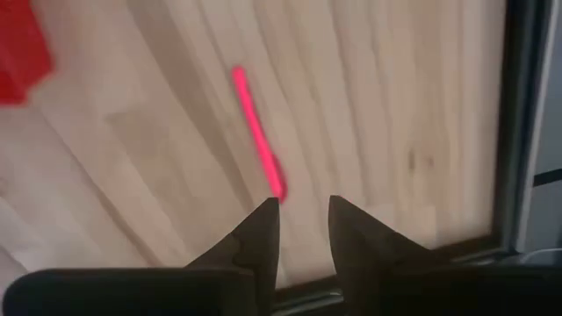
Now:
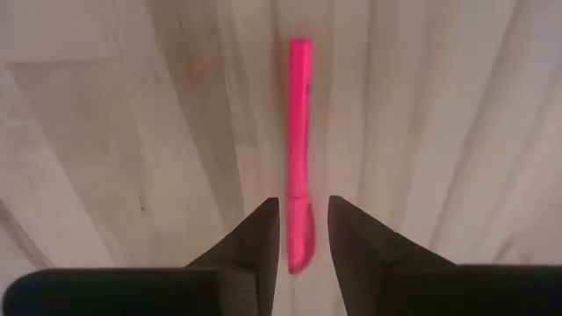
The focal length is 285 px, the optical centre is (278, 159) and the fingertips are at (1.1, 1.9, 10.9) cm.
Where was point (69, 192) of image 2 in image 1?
[142, 181]
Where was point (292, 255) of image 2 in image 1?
[274, 190]
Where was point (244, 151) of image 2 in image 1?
[228, 134]
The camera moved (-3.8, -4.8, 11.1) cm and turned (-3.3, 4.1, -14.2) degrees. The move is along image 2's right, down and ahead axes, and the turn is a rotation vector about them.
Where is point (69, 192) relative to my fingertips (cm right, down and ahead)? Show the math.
Match in image 1: (142, 181)
Lens distortion: small
Without the rotation = (142, 181) rotated by (3.3, -4.1, 14.2) degrees = (117, 127)
Shift in y = 127 − 192 = -65 px
Pixels from centre = 127 − 159 = -32 px
Depth = (focal length × move down − pixels from centre × move ahead) / shift = (285 × (-4.8) − (-32) × 11.1) / (-65) = (-1368 − (-355.2)) / (-65) = -1012.8 / (-65) = 15.6 cm
Right of the camera = (x − centre x) × depth / focal length = (69 − 278) × 15.6 / 285 = -11.4 cm
Down from the camera = (y − centre y) × depth / focal length = (192 − 159) × 15.6 / 285 = 1.8 cm
From the fingertips = (right, down, depth) − fingertips = (-11.4, 1.8, 15.6) − (1.1, 1.9, 10.9) = (-12.5, -0.1, 4.7) cm
Is that point where the fingertips would close? no
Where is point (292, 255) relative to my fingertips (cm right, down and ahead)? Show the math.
Match in image 1: (274, 190)
Lens distortion: small
Without the rotation = (274, 190) rotated by (3.3, -4.1, 14.2) degrees = (248, 169)
Shift in y = 169 − 255 = -86 px
Pixels from centre = 169 − 159 = 10 px
Depth = (focal length × move down − pixels from centre × move ahead) / shift = (285 × (-4.8) − 10 × 11.1) / (-86) = (-1368 − 111) / (-86) = -1479 / (-86) = 17.2 cm
Right of the camera = (x − centre x) × depth / focal length = (292 − 278) × 17.2 / 285 = 0.8 cm
Down from the camera = (y − centre y) × depth / focal length = (255 − 159) × 17.2 / 285 = 5.8 cm
From the fingertips = (right, down, depth) − fingertips = (0.8, 5.8, 17.2) − (1.1, 1.9, 10.9) = (-0.3, 3.9, 6.3) cm
Is that point where the fingertips would close? no
